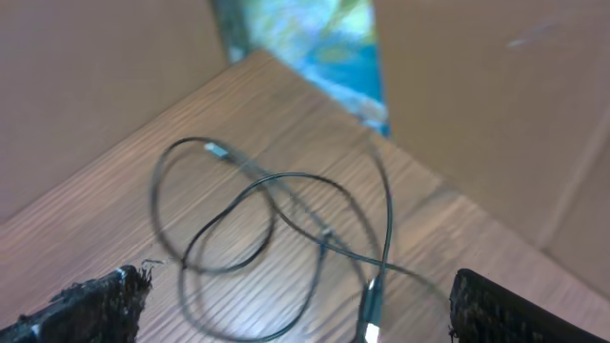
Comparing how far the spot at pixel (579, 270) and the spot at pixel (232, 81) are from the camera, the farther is the spot at pixel (232, 81).
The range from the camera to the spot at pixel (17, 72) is 0.328m.
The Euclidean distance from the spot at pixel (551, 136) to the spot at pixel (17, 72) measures 0.520m.
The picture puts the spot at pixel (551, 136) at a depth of 0.251m.
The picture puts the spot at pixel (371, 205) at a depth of 0.397m.
